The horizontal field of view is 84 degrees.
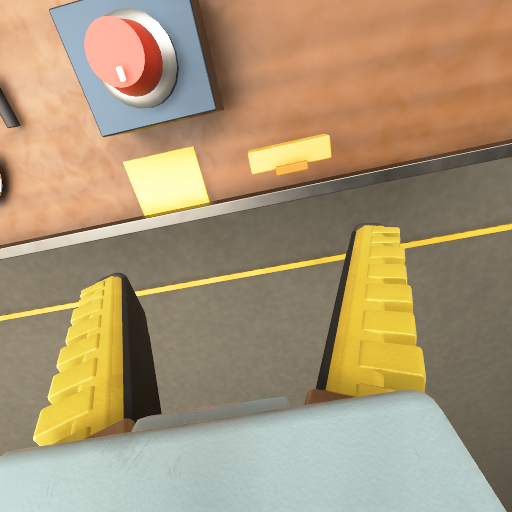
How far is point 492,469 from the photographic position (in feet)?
7.722

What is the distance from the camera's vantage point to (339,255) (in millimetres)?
1428

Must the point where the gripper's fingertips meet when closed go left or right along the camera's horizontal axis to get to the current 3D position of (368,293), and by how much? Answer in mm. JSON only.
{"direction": "right", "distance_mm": 40}

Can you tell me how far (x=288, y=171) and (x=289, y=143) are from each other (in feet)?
0.096

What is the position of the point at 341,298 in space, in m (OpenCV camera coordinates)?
(0.027, 0.013, 0.089)

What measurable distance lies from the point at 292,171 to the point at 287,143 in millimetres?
31

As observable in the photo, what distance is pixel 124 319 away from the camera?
104 millimetres

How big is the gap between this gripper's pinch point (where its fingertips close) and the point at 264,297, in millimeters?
1444

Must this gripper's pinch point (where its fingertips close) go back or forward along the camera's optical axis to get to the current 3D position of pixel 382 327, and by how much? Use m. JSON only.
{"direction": "back", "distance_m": 0.068}

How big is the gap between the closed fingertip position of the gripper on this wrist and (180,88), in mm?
266

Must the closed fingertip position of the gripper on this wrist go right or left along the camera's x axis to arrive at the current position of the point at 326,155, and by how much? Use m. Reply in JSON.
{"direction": "right", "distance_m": 0.084}

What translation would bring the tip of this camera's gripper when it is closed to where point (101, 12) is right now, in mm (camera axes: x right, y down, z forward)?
(-145, -249, 139)

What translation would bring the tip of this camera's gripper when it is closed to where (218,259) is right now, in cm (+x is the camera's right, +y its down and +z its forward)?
(-18.6, 0.9, 131.8)

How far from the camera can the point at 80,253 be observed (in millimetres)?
1444

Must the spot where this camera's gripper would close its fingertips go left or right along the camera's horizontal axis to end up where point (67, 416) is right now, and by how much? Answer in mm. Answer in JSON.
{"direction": "left", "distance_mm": 38}

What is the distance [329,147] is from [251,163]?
0.282ft

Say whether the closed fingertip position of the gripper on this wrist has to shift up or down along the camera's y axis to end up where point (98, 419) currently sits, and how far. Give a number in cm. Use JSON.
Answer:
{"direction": "down", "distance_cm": 2.9}

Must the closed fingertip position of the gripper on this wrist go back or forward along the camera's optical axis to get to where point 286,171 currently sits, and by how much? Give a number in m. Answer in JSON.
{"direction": "forward", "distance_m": 0.171}

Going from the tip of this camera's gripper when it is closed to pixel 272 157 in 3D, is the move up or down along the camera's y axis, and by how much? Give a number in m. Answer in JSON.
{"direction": "up", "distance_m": 0.117}

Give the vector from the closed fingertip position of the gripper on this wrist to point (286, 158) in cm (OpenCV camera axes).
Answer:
(4.1, -11.6, 17.1)
